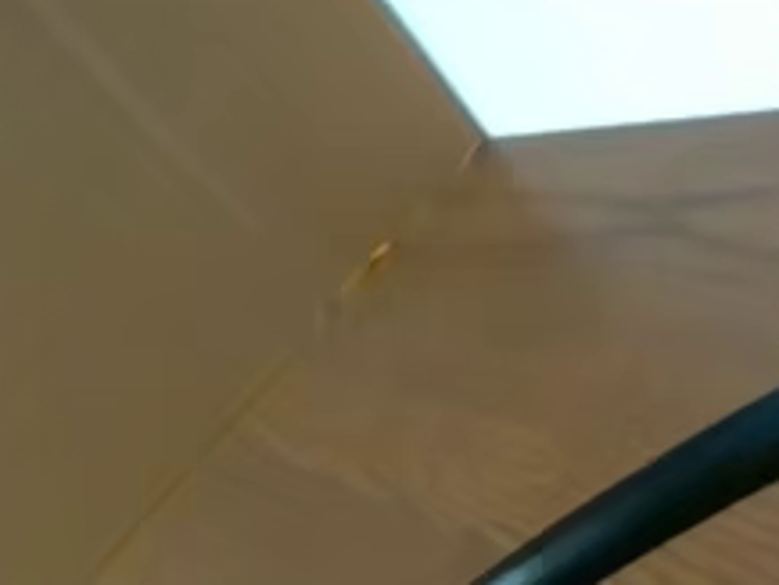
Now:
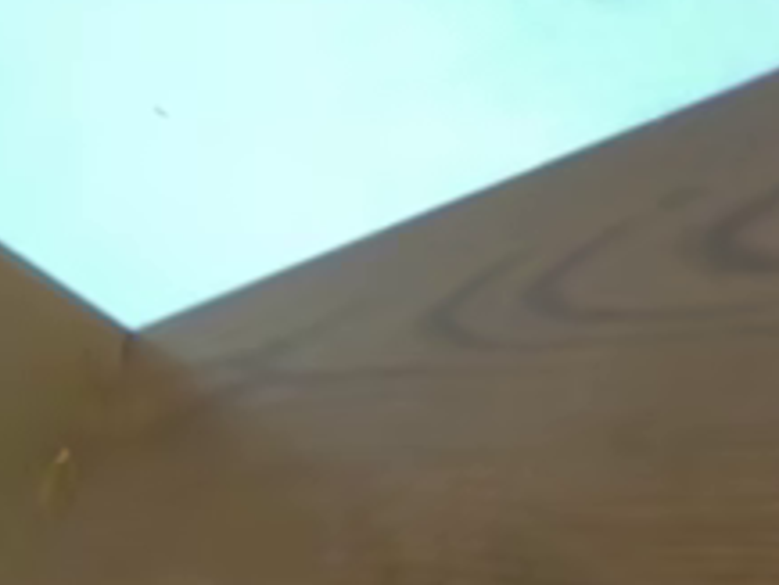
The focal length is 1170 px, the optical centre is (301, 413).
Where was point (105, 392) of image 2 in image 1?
[446, 197]
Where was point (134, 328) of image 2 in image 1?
[494, 136]
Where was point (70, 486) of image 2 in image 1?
[384, 284]
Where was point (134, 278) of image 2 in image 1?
[523, 81]
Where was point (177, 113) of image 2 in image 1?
out of view
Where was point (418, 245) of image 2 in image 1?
out of view
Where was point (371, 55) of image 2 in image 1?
out of view
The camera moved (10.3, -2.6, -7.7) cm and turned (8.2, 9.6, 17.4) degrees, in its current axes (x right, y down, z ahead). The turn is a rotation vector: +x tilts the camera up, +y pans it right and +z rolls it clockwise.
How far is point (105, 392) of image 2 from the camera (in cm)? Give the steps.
Same point in image 1: (446, 197)
Lens distortion: small
Without the rotation = (446, 197) rotated by (-8.2, -9.6, -17.4) degrees = (206, 362)
Shift in x = 206 − 105 = 101 px
Pixels from centre = 206 − 301 = -95 px
Depth = (focal length × move right − pixels from centre × move ahead) / shift = (1170 × 10.3 − (-95) × (-7.7)) / 101 = (12051 − 731.5) / 101 = 11319.5 / 101 = 112.1 cm
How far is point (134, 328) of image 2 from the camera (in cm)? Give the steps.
Same point in image 1: (494, 136)
Lens distortion: small
Without the rotation = (494, 136) rotated by (-8.2, -9.6, -17.4) degrees = (233, 293)
Shift in x = 233 − 134 = 99 px
Pixels from centre = 233 − 301 = -68 px
Depth = (focal length × move right − pixels from centre × move ahead) / shift = (1170 × 10.3 − (-68) × (-7.7)) / 99 = (12051 − 523.6) / 99 = 11527.4 / 99 = 116.4 cm
